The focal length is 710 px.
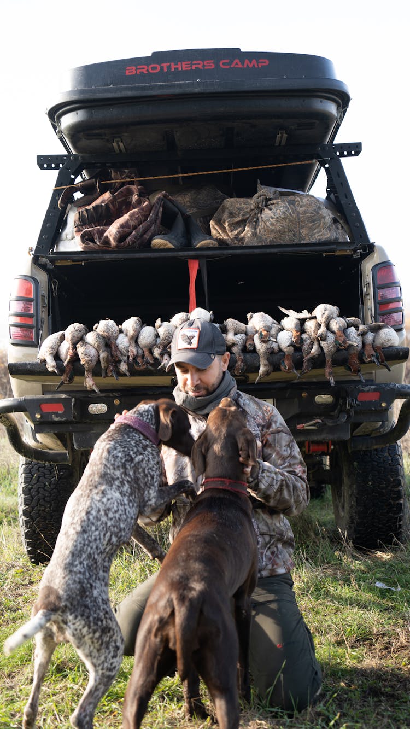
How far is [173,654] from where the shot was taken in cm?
247

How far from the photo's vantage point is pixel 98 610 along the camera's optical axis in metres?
2.64

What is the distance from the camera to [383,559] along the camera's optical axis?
192 inches

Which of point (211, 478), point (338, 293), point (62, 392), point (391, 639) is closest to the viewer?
point (211, 478)

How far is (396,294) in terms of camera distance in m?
4.43

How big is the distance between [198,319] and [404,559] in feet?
7.72

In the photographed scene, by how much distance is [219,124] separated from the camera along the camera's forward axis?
195 inches

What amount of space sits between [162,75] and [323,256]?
157 centimetres

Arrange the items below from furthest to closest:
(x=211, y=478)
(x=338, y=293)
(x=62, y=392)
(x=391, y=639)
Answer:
(x=338, y=293) → (x=62, y=392) → (x=391, y=639) → (x=211, y=478)

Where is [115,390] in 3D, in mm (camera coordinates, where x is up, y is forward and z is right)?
(-156, 4219, -530)

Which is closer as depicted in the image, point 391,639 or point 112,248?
point 391,639

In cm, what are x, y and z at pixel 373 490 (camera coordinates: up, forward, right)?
(-86, 487, 115)

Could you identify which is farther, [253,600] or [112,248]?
[112,248]

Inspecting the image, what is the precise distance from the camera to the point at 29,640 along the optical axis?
3.76 m

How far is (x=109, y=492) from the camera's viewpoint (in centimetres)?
291

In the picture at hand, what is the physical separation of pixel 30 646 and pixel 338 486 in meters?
2.59

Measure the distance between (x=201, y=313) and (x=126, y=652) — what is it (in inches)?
71.2

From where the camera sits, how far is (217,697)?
2369 mm

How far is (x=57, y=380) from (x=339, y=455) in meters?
2.21

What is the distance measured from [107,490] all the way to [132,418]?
45 cm

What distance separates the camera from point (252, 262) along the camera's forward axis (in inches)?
193

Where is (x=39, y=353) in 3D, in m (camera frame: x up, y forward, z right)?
(0.06, 3.97, -0.92)

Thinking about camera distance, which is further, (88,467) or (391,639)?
(391,639)
